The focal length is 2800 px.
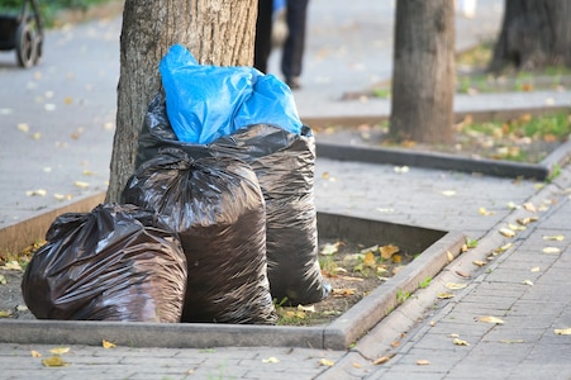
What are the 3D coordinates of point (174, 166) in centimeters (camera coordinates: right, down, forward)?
(-46, -10, 1145)

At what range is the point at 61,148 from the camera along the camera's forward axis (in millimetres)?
19576

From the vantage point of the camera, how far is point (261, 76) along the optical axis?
12.5 meters

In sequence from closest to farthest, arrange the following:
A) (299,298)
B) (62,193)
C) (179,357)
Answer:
(179,357), (299,298), (62,193)

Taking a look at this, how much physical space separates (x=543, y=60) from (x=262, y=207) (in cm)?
1628

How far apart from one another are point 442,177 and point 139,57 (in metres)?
5.74

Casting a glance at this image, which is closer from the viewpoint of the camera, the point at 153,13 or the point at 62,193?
the point at 153,13

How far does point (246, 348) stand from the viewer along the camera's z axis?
35.2ft

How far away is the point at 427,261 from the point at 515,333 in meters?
1.83

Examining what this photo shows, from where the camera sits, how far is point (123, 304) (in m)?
10.9

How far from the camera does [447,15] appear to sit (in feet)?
64.7

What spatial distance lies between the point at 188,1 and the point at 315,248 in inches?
49.7

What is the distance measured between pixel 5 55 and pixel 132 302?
758 inches

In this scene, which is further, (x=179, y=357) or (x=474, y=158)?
(x=474, y=158)

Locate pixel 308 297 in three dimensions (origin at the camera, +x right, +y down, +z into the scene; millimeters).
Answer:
(102, 481, 12582)

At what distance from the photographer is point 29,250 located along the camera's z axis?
47.7 feet

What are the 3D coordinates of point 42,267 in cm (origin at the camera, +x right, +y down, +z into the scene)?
(-94, 30, 1081)

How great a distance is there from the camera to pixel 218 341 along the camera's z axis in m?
10.8

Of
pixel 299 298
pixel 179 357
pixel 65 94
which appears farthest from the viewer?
pixel 65 94

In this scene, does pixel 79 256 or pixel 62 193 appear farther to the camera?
pixel 62 193

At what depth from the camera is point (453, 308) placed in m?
12.5

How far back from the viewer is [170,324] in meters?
10.7

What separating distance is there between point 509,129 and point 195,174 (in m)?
11.0
